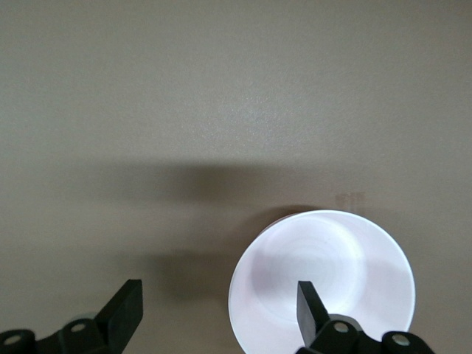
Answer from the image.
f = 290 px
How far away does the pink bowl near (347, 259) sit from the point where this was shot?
Around 8.6 inches
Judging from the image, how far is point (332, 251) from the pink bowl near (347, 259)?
Around 0.5 inches
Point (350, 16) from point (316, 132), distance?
Around 3.4 inches
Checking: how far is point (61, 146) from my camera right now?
Around 8.3 inches
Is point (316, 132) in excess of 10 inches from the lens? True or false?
False
